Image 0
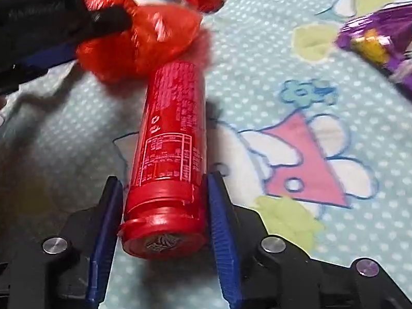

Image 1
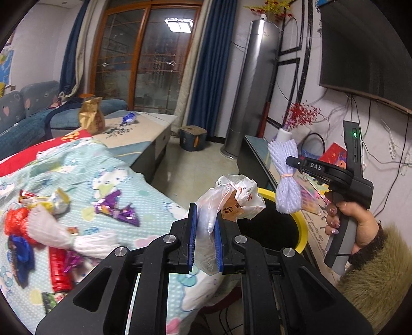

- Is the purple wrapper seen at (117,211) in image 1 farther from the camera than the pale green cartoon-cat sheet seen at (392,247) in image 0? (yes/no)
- Yes
